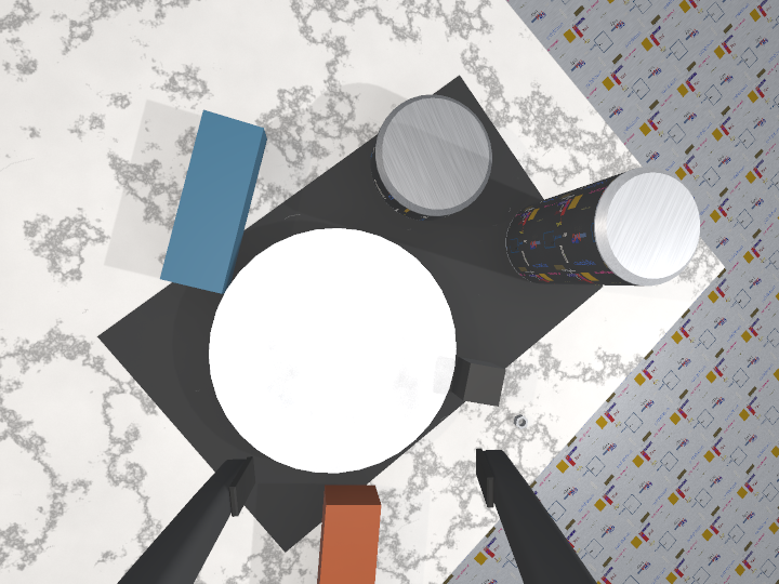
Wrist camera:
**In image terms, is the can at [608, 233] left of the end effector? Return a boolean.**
False

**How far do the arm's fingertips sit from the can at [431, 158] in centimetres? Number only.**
23.4

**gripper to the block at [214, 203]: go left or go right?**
left

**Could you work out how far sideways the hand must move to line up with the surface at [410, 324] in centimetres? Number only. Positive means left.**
-2.3

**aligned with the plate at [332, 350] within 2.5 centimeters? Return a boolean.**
False

